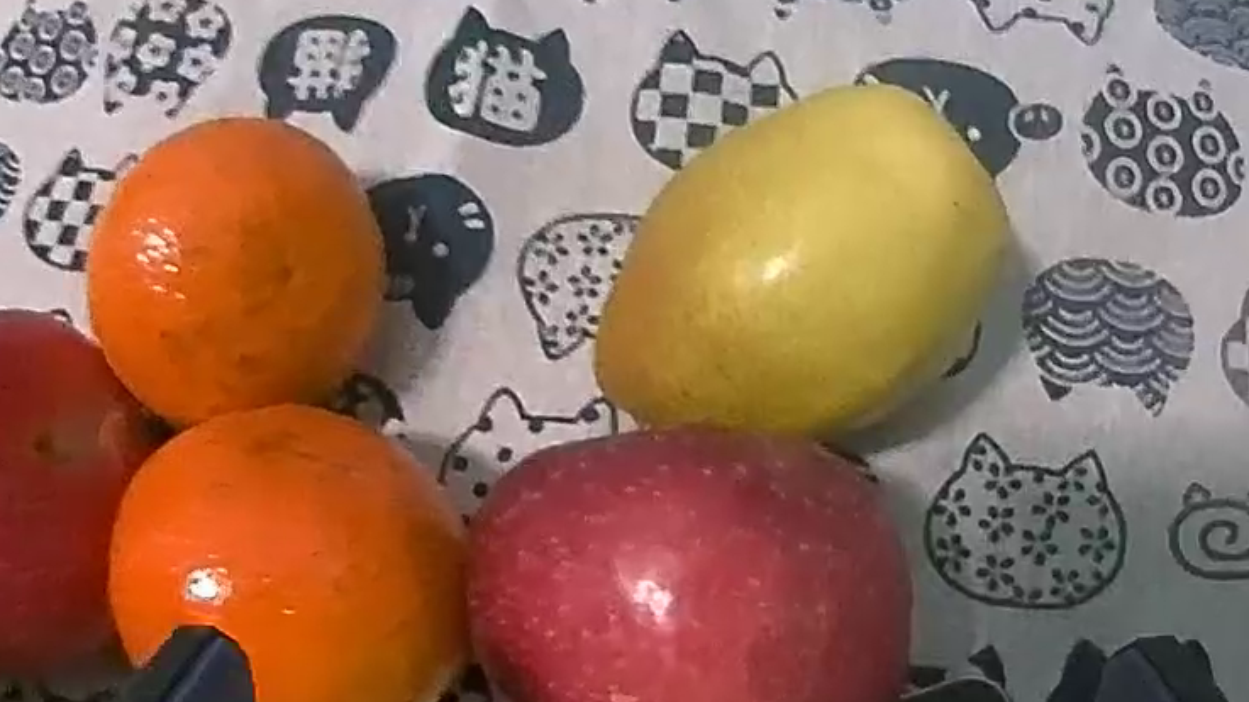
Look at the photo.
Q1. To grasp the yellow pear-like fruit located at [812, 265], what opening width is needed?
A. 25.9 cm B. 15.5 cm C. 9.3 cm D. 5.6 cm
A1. D. 5.6 cm

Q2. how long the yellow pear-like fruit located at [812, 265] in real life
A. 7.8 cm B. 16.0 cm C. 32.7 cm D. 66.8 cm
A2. A. 7.8 cm

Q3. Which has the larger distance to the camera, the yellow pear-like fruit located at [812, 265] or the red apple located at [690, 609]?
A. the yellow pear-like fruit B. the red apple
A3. A. the yellow pear-like fruit

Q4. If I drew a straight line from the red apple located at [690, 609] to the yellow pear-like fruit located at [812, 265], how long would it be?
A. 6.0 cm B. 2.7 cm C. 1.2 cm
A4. A. 6.0 cm

